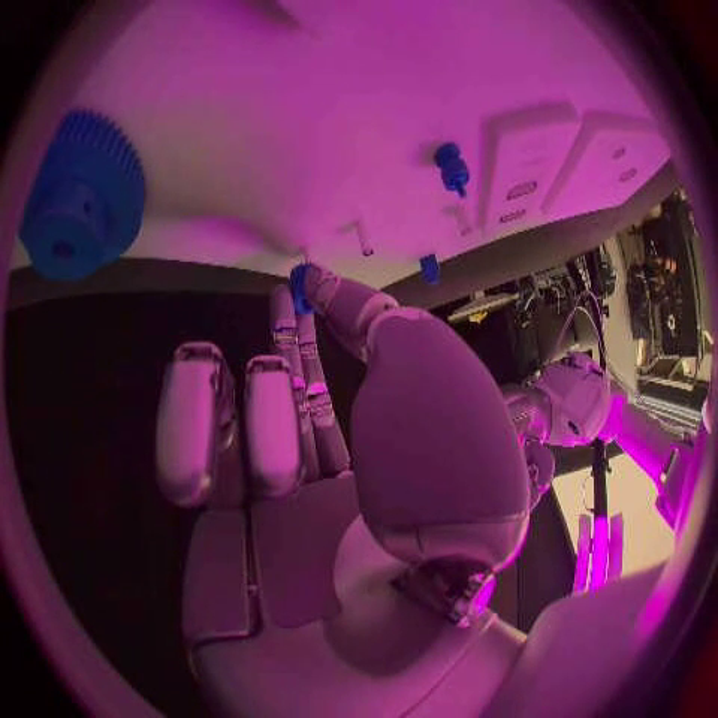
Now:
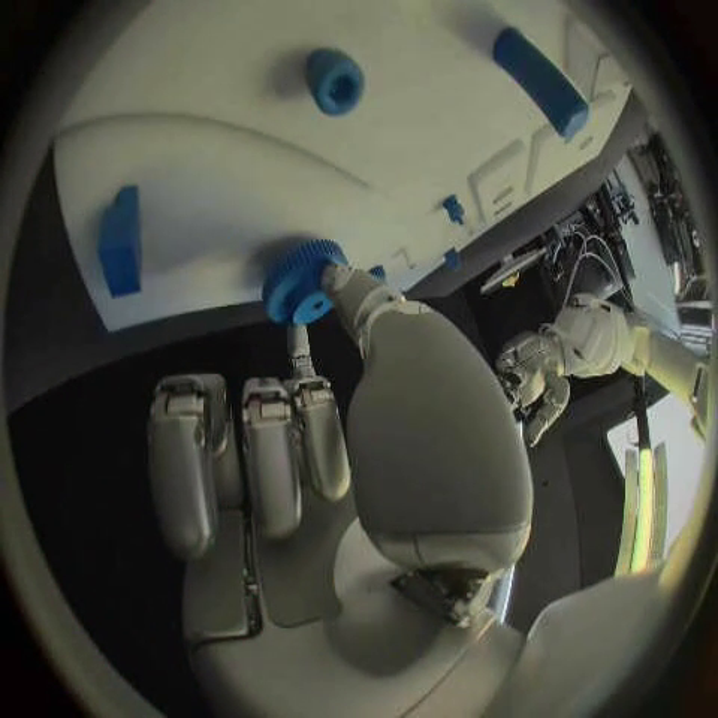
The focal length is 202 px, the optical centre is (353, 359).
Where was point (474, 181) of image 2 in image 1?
[498, 132]
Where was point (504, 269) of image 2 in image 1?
[474, 305]
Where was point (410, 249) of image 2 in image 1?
[368, 225]
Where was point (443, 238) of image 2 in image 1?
[425, 226]
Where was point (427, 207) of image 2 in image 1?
[408, 144]
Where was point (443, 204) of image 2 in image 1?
[435, 154]
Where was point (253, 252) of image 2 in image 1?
moved
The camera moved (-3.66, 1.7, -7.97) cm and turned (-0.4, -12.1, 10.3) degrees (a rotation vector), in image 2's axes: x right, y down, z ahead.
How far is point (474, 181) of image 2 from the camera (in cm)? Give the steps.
Same point in image 1: (498, 132)
Lens distortion: too large to triangulate
Estimated depth ≈ 12.2 cm
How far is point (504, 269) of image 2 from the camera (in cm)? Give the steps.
Same point in image 1: (474, 305)
Lens distortion: too large to triangulate
Estimated depth ≈ 121.0 cm
